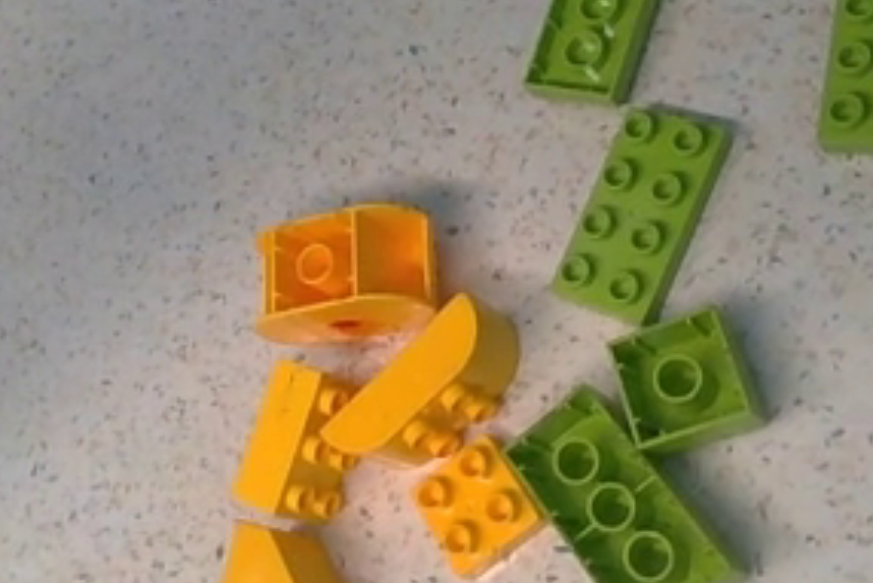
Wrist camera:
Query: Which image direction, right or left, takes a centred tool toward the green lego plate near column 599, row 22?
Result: right
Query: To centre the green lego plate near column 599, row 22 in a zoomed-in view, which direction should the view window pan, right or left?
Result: right
